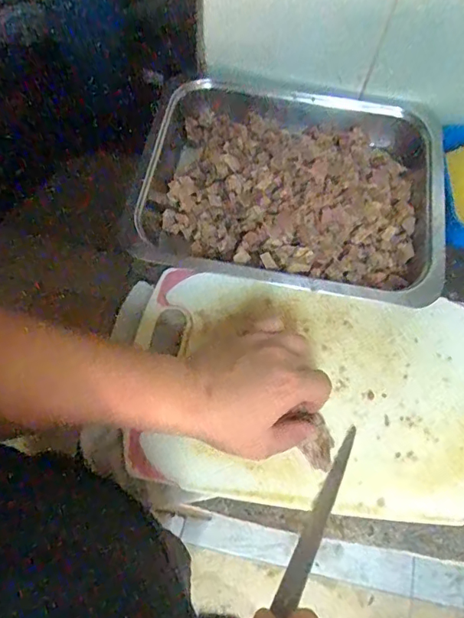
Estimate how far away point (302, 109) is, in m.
0.500
